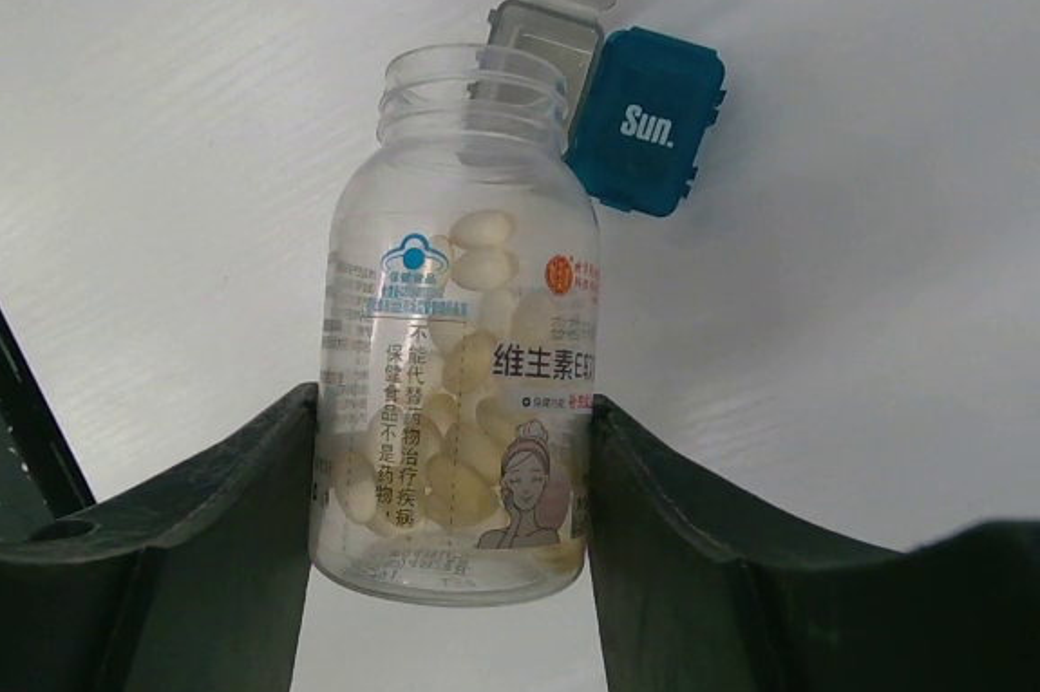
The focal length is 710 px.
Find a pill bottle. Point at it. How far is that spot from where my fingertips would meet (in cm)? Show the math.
Where the fingertips would meet: pixel (450, 406), depth ≈ 14.9 cm
Pill bottle: pixel (451, 465), depth ≈ 10.8 cm
Ahead = object depth − fingertip depth = 10.8 − 14.9 = -4.1 cm
Right of the fingertips ≈ 0.1 cm
Down from the fingertips ≈ 0.4 cm
Total distance = √(ahead² + right² + down²) = √((-4.1)² + 0.1² + 0.4²) = 4.1 cm
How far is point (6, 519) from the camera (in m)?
0.25
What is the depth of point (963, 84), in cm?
16.9
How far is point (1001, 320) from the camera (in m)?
0.18
